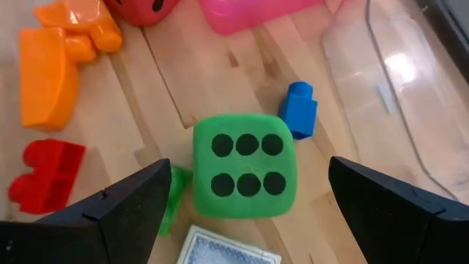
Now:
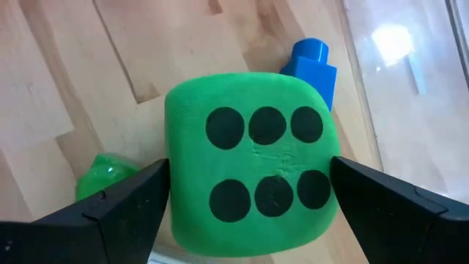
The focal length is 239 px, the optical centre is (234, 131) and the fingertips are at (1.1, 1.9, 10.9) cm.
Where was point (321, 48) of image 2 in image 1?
[307, 88]
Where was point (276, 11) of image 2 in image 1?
[277, 62]
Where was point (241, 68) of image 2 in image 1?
[253, 102]
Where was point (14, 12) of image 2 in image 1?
[110, 74]
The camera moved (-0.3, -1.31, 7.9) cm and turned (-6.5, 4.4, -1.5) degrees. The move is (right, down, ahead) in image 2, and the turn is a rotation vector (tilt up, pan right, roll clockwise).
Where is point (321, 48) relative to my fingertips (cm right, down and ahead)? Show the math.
Same point in image 1: (307, 88)
Lens distortion: small
With the camera's turn undone = (307, 88) rotated by (6.5, -4.4, 1.5) degrees = (290, 62)
Shift in x = 290 − 321 = -31 px
Pixels from centre = 290 − 234 = 56 px
Depth = (focal length × move right − pixels from centre × move ahead) ÷ shift = (239 × (-0.3) − 56 × 7.9) ÷ (-31) = (-71.7 − 442.4) ÷ (-31) = -514.1 ÷ (-31) = 16.6 cm
Right of the camera = (x − centre x) × depth ÷ focal length = (321 − 234) × 16.6 ÷ 239 = 6.0 cm
Down from the camera = (y − centre y) × depth ÷ focal length = (48 − 131) × 16.6 ÷ 239 = -5.8 cm
From the fingertips = (right, down, depth) − fingertips = (6.0, -5.8, 16.6) − (1.1, 1.9, 10.9) = (4.9, -7.7, 5.7) cm
Between the fingers? no
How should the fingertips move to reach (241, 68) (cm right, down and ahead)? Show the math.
Same point in image 1: (253, 102)
Lens distortion: small
With the camera's turn undone = (253, 102) rotated by (6.5, -4.4, 1.5) degrees = (236, 74)
Shift in y = 74 − 68 = 6 px, too small to triangulate
Estimated depth ≈ 18.5 cm
Right of the camera = (x − centre x) × depth ÷ focal length = (241 − 234) × 18.5 ÷ 239 = 0.5 cm
Down from the camera = (y − centre y) × depth ÷ focal length = (68 − 131) × 18.5 ÷ 239 = -4.9 cm
From the fingertips = (right, down, depth) − fingertips = (0.5, -4.9, 18.5) − (1.1, 1.9, 10.9) = (-0.6, -6.8, 7.6) cm
Between the fingers? no
